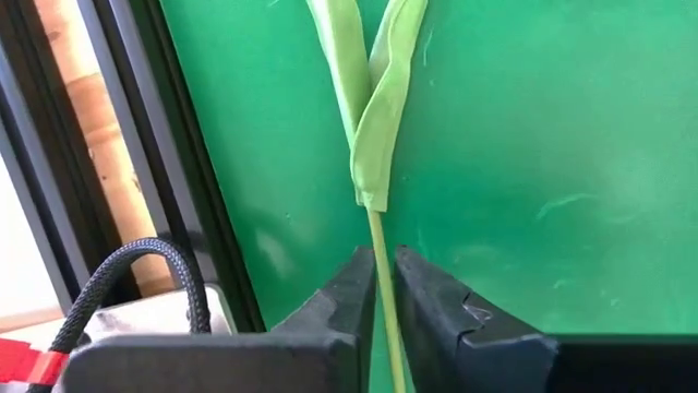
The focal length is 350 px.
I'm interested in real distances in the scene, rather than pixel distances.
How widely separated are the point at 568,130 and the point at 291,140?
0.329 feet

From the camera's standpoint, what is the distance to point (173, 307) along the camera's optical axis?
0.128 meters

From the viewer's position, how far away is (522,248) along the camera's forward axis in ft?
0.428

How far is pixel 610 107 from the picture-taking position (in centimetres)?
12.1

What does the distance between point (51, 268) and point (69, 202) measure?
0.092 feet

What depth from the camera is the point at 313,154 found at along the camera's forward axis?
136mm

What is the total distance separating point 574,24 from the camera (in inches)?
4.71

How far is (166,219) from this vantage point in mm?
131

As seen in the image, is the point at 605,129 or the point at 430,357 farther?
the point at 605,129

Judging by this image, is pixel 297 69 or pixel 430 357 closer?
pixel 430 357

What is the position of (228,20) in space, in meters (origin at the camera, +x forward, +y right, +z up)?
(0.134, -0.047, 0.069)

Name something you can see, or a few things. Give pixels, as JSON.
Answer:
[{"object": "green stem", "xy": [376, 246]}]

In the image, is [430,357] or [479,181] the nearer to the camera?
[430,357]

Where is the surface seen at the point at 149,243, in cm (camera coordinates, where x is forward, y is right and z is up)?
(12.6, -7.2, -1.6)

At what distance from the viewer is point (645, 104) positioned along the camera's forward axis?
0.120 meters

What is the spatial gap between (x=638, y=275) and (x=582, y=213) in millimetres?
31

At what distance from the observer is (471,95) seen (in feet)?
0.416

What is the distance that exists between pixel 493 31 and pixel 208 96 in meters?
0.109
